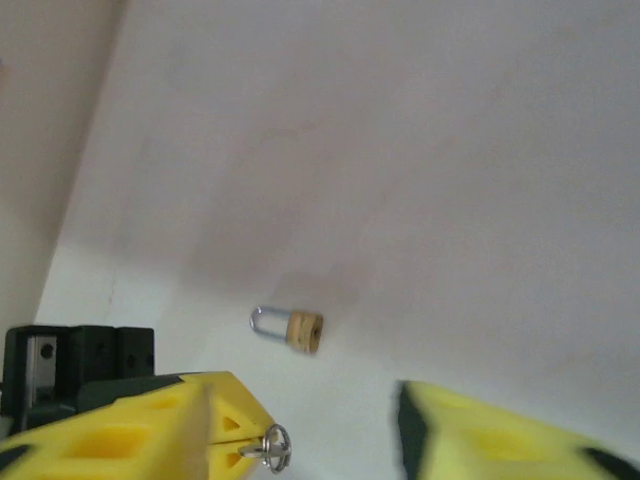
Q1. Tell me the distance from the viewpoint to the small padlock located at (289, 326). (in centimeters)
A1. The depth is 34.1 centimeters.

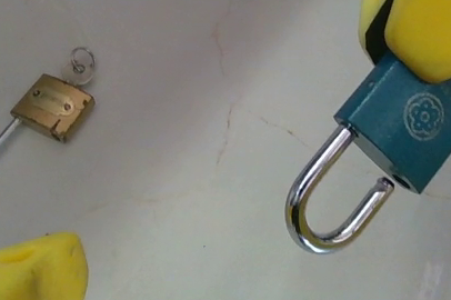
Q2. Tell me the distance from the viewpoint to the held padlock located at (413, 121). (in centimeters)
A2. The depth is 8.9 centimeters.

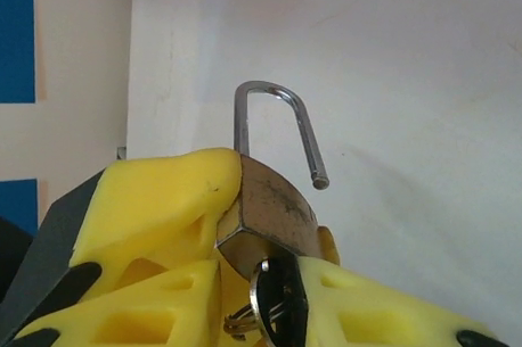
Q3. Tell me the distance from the viewpoint to the padlock located at (269, 209). (in centimeters)
A3. The depth is 9.6 centimeters.

